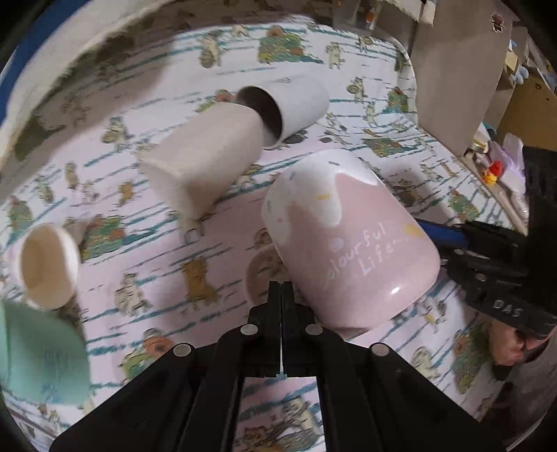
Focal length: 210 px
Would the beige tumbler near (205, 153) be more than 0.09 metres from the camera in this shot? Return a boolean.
true
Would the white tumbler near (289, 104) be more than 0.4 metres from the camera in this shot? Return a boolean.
false
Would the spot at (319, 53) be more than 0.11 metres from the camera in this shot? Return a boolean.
true
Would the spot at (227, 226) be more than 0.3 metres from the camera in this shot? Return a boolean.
false
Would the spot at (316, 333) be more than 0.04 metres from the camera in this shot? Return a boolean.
true
